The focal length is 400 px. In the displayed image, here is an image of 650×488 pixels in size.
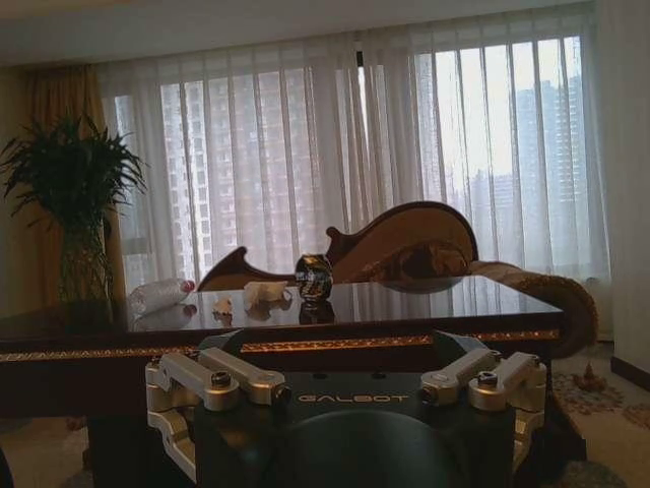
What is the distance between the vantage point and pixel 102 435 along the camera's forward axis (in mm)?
1139

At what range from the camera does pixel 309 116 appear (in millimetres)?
2908

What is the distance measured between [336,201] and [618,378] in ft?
6.568

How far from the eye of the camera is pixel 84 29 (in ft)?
7.669

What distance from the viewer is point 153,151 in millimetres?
3025

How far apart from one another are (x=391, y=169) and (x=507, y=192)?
83.0 centimetres

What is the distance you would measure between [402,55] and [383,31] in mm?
226

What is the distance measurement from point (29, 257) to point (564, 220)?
12.679ft

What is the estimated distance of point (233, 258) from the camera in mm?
2396

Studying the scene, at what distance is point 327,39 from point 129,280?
2358 mm

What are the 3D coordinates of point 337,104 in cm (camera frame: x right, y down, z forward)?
(11.6, -103.3, 288.9)

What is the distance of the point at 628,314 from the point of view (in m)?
2.161

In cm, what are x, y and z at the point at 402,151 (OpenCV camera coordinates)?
(58.7, -68.3, 288.5)

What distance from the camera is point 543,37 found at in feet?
9.022

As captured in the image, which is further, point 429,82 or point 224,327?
point 429,82

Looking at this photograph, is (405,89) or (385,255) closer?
(385,255)

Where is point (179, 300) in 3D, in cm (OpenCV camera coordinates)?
(-33.4, 12.7, 92.7)

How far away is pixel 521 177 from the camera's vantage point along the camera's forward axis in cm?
278.6

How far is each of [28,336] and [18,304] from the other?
265.5 cm

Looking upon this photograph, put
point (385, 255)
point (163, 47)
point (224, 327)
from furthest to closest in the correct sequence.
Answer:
point (163, 47) > point (385, 255) > point (224, 327)

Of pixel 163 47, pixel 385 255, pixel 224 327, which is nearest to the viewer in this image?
pixel 224 327

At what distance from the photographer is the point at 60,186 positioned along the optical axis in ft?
7.258
